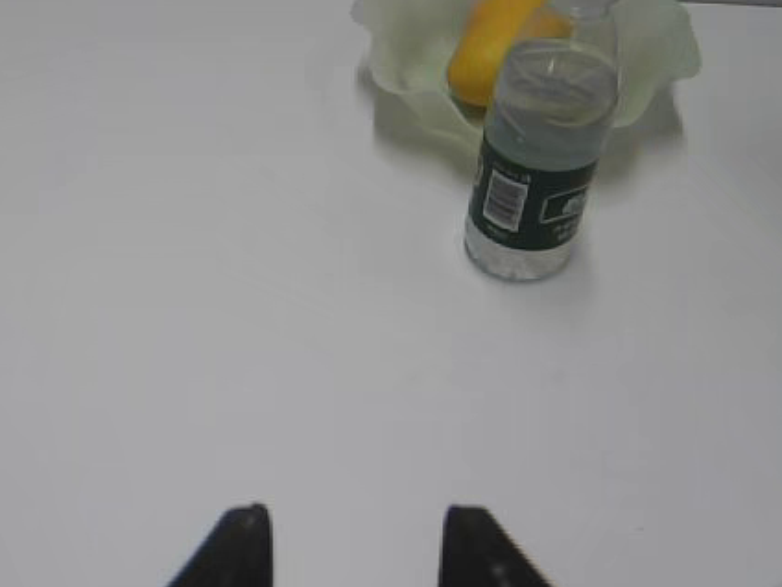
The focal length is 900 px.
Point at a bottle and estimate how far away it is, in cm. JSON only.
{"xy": [548, 120], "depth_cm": 41.4}
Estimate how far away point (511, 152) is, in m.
0.431
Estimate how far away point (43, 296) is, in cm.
47.1
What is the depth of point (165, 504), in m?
0.393
